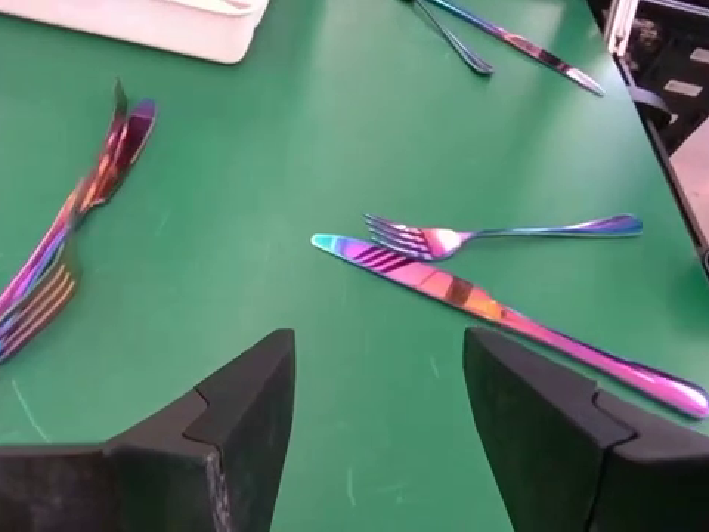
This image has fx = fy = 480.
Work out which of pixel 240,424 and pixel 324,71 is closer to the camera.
pixel 240,424
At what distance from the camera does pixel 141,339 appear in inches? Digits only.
8.8
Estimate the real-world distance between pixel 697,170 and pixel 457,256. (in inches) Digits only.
84.0
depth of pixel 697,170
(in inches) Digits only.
76.4
